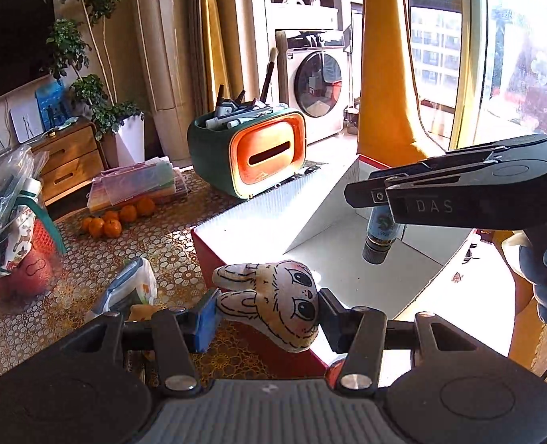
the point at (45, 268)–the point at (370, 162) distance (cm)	53.6
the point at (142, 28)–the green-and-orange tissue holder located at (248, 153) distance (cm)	144.6
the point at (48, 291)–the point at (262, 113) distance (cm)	48.0
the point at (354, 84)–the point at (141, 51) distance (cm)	163.6
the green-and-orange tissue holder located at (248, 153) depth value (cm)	49.1
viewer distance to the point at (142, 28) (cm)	130.5
